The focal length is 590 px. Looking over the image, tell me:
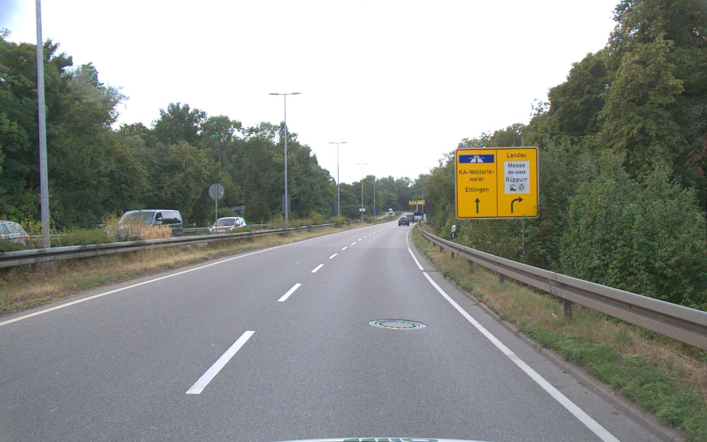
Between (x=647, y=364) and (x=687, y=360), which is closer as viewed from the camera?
(x=647, y=364)

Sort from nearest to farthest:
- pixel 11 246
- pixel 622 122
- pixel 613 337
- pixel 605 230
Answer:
pixel 613 337 < pixel 11 246 < pixel 605 230 < pixel 622 122

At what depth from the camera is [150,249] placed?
19451mm

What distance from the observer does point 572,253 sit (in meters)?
16.6

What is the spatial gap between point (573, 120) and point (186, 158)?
3914 centimetres

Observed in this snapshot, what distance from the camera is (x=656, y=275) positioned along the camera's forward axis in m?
13.8

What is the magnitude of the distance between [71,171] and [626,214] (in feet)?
139

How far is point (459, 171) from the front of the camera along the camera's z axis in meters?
19.9

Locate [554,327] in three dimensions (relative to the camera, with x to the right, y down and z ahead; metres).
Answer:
(2.58, 1.38, 7.85)

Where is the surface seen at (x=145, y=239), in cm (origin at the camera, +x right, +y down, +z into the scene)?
(-724, 71, 2010)

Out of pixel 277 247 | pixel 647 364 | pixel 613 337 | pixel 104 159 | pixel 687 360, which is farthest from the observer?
pixel 104 159

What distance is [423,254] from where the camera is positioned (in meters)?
25.9

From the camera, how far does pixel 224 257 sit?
876 inches

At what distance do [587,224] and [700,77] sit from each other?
482 inches

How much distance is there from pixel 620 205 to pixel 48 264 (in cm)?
1353

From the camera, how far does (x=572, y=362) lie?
6.45 metres

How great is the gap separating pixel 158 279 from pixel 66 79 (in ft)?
117

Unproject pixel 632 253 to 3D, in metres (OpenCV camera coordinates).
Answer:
(6.31, 0.80, 13.73)

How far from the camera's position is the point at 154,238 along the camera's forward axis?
20.0 meters

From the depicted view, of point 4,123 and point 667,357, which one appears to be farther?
point 4,123

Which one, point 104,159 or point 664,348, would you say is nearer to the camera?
point 664,348

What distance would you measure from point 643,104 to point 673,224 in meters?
10.1

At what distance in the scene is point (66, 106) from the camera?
42.7 meters
